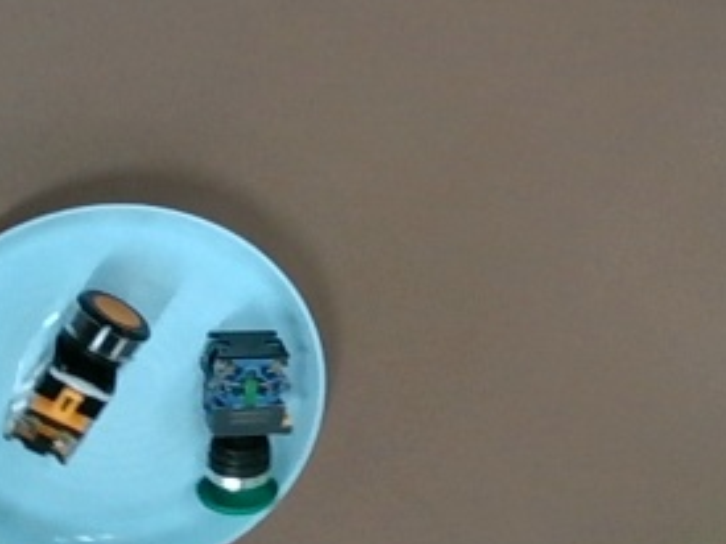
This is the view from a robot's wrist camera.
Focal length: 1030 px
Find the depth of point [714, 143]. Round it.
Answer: roughly 0.50 m
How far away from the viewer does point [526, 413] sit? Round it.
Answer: roughly 0.53 m
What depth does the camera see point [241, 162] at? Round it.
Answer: roughly 0.45 m
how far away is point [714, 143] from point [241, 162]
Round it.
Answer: roughly 0.23 m
